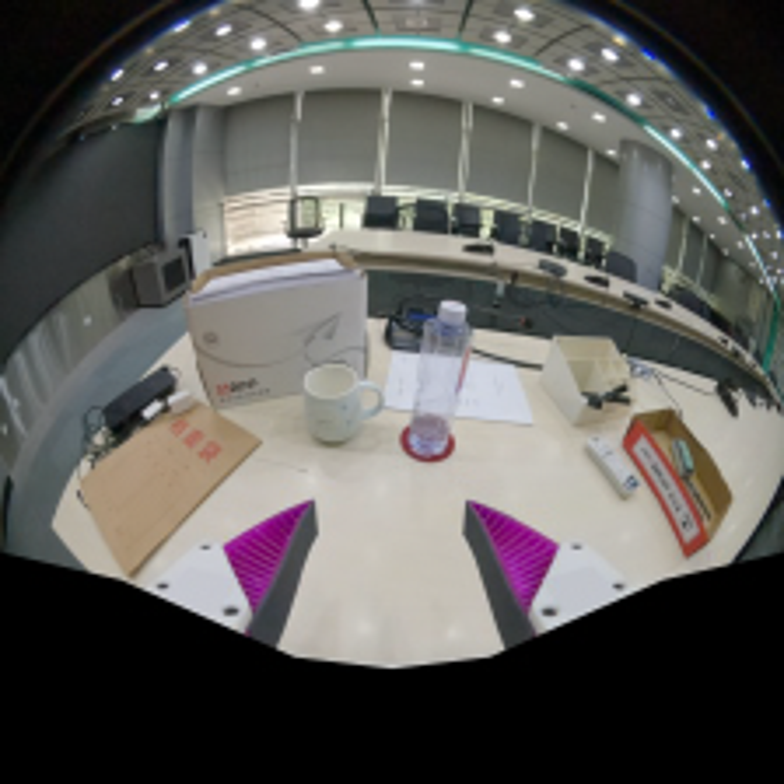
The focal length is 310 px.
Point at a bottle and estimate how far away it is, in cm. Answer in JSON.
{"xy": [446, 348], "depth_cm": 35.4}
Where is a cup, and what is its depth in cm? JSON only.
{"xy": [341, 411], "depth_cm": 43.3}
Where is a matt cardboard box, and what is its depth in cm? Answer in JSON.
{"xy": [257, 327], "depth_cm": 45.2}
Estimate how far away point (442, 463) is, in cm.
46.2
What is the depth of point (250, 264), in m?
0.587
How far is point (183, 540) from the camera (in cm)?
30.3
